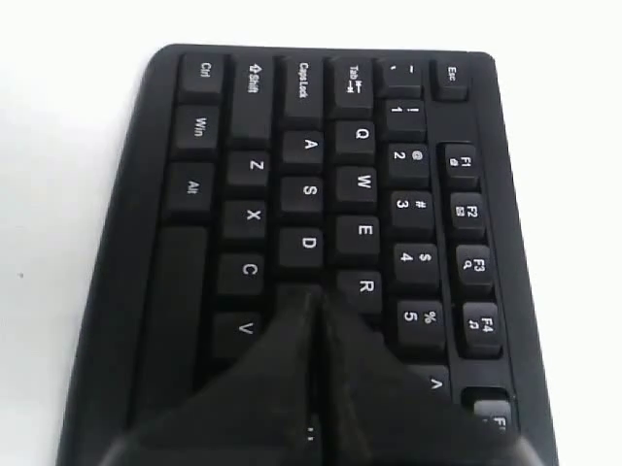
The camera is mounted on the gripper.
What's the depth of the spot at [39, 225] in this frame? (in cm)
17.6 cm
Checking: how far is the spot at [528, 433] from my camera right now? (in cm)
14.2 cm
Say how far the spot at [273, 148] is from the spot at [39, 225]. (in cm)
9.0 cm
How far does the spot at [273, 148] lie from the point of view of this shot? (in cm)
17.3 cm
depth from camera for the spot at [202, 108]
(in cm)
17.7 cm
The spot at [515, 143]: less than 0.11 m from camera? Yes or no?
no
